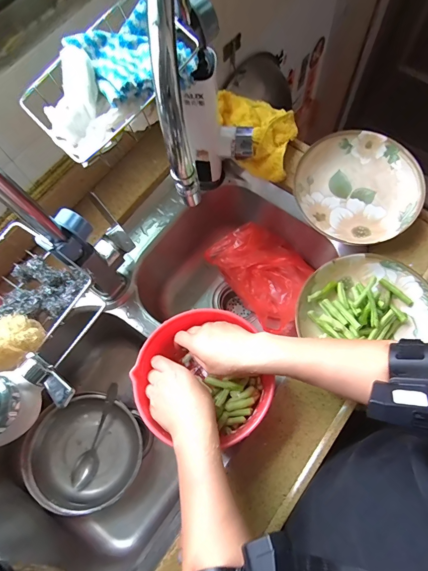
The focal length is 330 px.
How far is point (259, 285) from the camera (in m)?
0.598
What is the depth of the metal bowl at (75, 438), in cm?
60.4
